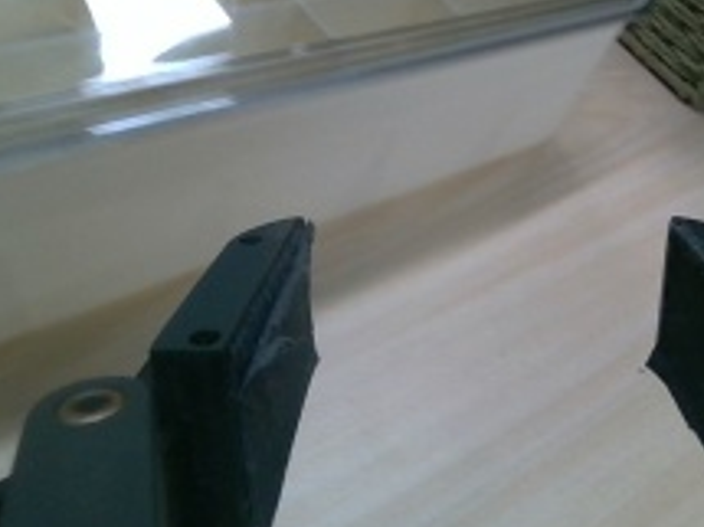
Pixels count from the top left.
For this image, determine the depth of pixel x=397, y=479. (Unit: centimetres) 21 centimetres
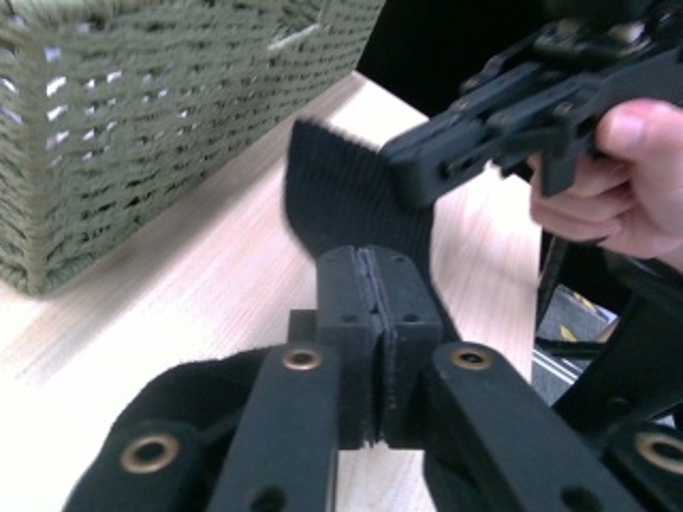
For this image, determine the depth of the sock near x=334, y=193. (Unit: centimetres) 18 centimetres
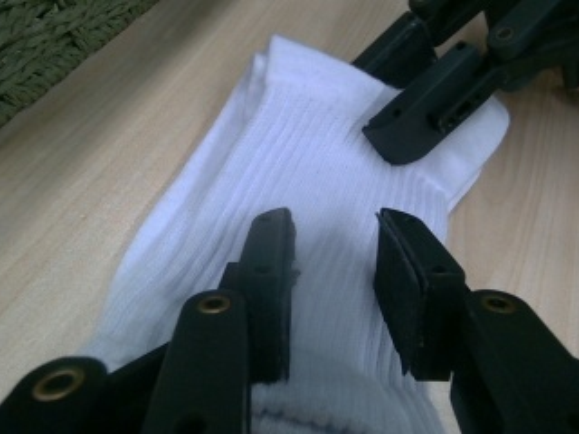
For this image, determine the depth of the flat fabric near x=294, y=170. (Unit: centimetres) 11 centimetres
